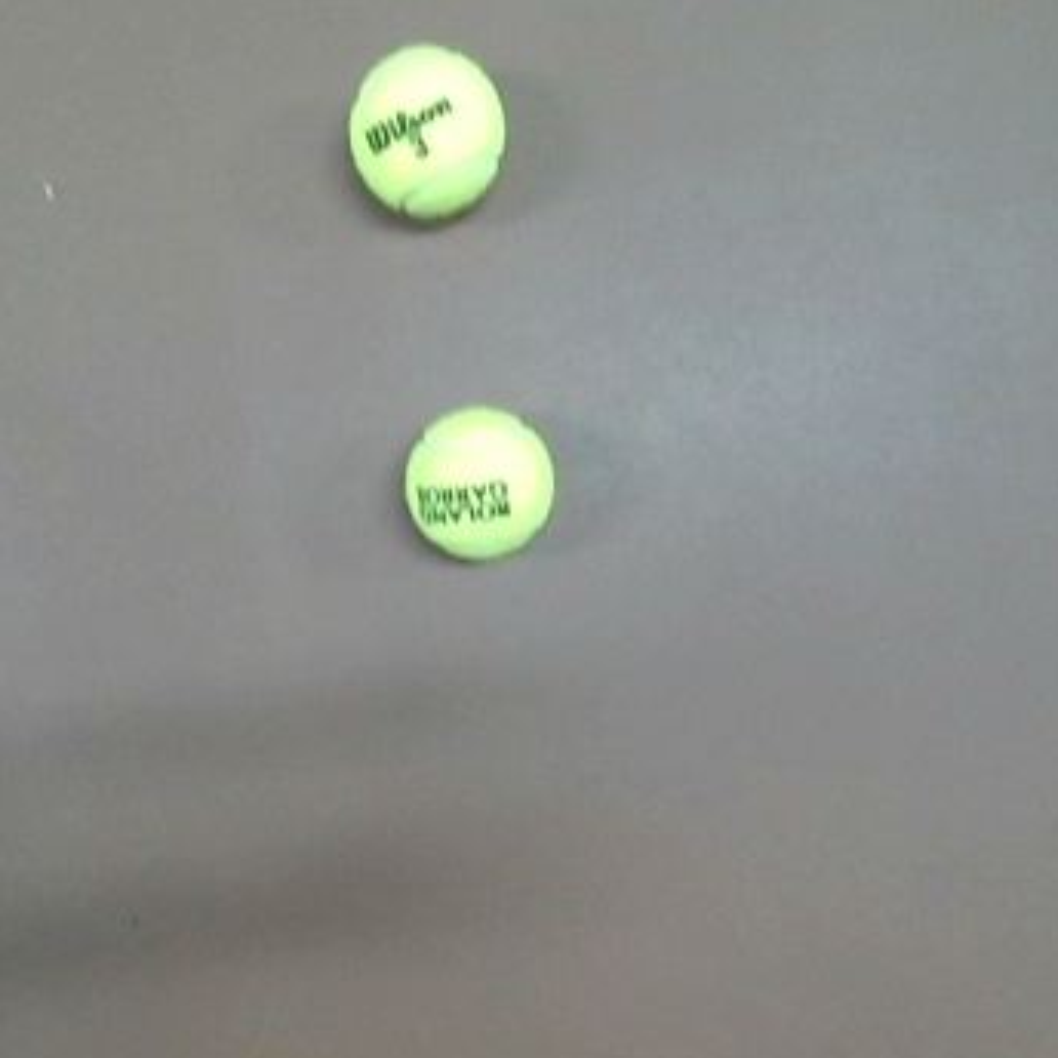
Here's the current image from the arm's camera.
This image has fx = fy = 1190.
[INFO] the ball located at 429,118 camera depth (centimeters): 50.0
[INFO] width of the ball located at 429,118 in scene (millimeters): 67
